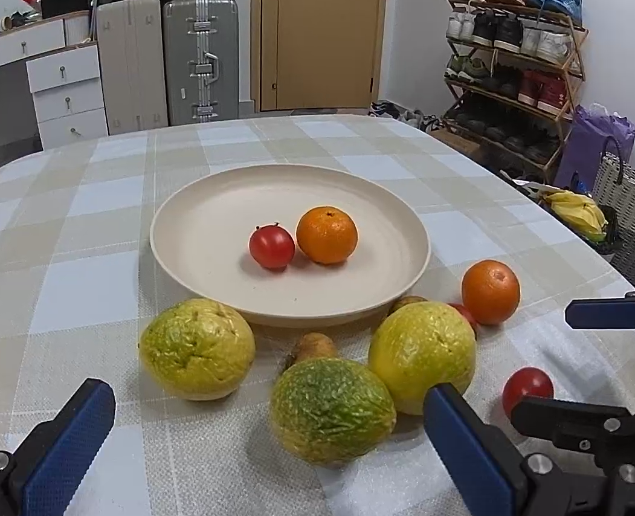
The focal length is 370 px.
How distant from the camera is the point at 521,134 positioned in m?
1.673

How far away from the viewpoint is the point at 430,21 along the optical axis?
2.415 metres

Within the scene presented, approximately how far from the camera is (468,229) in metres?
0.390

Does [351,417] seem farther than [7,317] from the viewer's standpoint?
No

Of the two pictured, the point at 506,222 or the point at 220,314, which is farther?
the point at 506,222

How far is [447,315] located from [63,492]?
0.183 m

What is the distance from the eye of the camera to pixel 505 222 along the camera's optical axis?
0.419 meters

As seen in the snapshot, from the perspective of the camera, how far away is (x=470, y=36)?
1.603m

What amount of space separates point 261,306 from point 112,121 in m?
2.477

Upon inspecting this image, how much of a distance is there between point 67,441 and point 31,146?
9.901 ft

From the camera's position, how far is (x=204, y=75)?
2268 mm

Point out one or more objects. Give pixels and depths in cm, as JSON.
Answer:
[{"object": "shoe rack", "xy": [513, 65], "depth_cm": 159.8}, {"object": "orange", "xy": [327, 234], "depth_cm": 28.5}, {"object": "cream plate", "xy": [217, 211], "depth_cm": 35.8}, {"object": "small tomato", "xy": [271, 246], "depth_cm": 28.0}, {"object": "checked cloth", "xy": [35, 271], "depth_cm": 26.4}]

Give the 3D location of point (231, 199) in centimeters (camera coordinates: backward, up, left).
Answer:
(-37.7, 6.2, 8.9)

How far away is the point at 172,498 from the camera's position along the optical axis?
143mm

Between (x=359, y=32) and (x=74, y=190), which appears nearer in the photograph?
(x=74, y=190)

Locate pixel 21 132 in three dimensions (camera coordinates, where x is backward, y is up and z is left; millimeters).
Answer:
(-2000, 985, 2151)

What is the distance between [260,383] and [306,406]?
6.8 cm

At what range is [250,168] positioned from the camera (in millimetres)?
386
